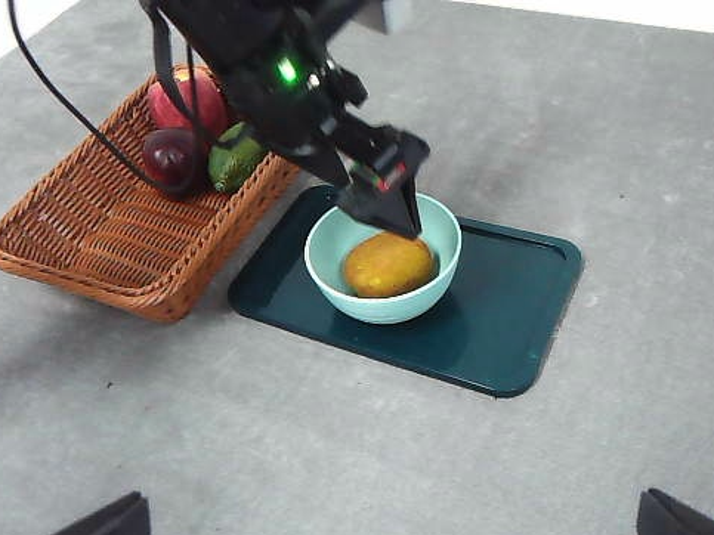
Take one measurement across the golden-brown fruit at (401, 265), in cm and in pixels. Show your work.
Actual size ≈ 7.4 cm
Edge pixels: (342, 265), (436, 265)
Apparent size = 436 − 342 = 94 px
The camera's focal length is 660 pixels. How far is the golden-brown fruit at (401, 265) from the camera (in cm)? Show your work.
Depth = focal length × actual size ÷ apparent size = 660 × 7.4 ÷ 94 = 52.0 cm
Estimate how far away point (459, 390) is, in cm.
49.0
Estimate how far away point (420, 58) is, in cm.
76.1
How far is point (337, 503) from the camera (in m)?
0.45
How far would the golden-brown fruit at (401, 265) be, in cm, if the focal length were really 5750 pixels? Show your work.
Depth = focal length × actual size ÷ apparent size = 5750 × 7.4 ÷ 94 = 452.7 cm
